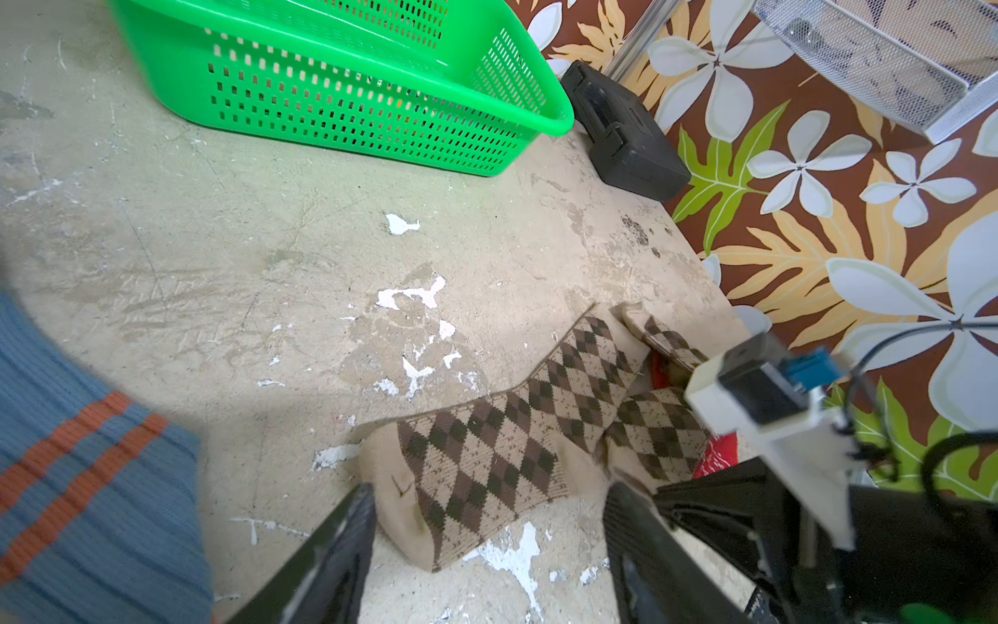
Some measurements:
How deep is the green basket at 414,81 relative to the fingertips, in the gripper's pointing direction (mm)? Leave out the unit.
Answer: 217
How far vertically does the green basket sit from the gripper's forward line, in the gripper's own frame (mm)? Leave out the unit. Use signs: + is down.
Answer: -109
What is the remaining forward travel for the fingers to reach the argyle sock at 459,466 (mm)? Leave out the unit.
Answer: 91
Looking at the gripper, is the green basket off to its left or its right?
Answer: left
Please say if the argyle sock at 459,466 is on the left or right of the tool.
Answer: left
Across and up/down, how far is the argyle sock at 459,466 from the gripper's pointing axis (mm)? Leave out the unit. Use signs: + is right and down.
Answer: [-23, 94]
